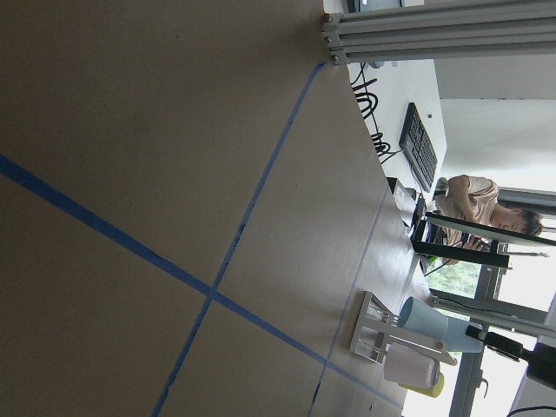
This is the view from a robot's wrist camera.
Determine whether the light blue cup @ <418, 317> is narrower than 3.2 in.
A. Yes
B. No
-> A
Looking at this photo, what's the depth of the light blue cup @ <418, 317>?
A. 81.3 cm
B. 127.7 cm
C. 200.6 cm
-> A
